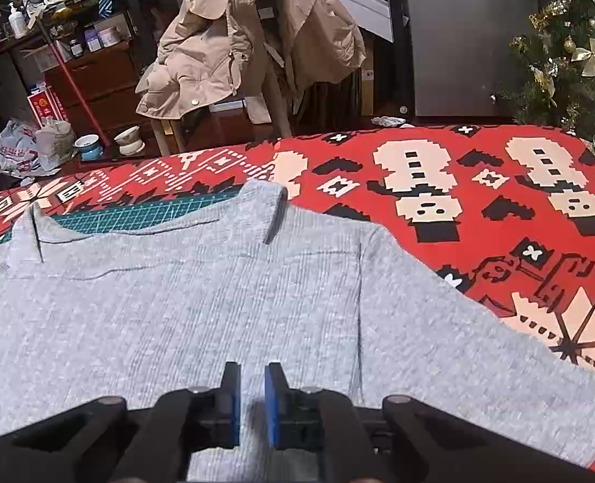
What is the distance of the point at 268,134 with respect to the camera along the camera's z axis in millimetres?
1558

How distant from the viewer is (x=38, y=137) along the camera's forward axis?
1644 millimetres

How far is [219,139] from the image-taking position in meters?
1.613

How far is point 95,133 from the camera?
1702mm

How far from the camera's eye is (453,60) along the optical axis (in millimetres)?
1263

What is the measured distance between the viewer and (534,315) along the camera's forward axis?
0.198 meters

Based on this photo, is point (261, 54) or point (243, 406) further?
point (261, 54)

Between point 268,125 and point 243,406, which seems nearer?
point 243,406

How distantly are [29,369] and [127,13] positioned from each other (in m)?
1.681

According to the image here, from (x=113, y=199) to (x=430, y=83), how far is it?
1297 millimetres

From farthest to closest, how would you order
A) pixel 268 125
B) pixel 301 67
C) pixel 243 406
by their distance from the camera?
pixel 268 125 > pixel 301 67 > pixel 243 406

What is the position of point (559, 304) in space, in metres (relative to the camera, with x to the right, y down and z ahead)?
(0.157, 0.033, 0.199)

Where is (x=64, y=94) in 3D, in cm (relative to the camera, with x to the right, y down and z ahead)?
(-107.5, -73.1, 159.7)

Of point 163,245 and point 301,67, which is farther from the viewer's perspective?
point 301,67

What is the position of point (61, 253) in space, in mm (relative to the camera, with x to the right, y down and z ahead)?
(-192, 7, 289)

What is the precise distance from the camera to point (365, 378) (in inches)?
7.14

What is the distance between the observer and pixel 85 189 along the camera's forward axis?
403 mm

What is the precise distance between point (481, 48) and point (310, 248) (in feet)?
4.442

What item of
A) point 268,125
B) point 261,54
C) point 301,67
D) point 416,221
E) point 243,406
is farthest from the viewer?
point 268,125

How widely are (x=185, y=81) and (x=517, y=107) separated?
1017mm

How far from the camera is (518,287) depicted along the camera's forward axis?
215 millimetres

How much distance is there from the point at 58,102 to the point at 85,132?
0.223 metres

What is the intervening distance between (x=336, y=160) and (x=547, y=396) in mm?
259
